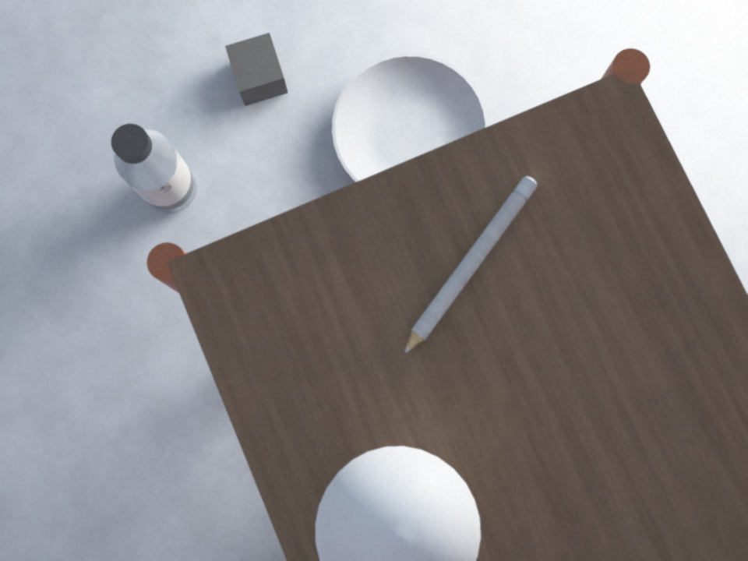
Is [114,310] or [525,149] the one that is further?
[114,310]

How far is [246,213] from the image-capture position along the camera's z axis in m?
0.84

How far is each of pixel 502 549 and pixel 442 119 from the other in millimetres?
539

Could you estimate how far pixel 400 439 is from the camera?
0.39 m

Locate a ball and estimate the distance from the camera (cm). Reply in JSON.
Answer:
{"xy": [397, 510], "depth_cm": 32.4}

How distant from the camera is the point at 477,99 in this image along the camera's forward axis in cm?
82.5

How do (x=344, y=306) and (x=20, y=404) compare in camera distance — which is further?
(x=20, y=404)

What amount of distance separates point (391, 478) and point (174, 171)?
490 millimetres

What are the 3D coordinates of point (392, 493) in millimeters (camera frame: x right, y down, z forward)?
(7, 80, 327)

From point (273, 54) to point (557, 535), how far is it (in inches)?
22.59

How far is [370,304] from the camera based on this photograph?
40.2 cm

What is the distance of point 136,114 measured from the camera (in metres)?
0.85

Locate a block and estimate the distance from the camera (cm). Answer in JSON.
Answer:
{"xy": [256, 69], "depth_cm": 82.0}

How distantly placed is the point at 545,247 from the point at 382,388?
100 mm

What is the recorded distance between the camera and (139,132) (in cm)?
70.1

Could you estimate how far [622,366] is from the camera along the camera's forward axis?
397 mm

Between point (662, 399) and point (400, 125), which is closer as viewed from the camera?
point (662, 399)

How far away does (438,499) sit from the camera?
0.33m

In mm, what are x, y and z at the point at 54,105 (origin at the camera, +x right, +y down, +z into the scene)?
(-314, -172, 855)
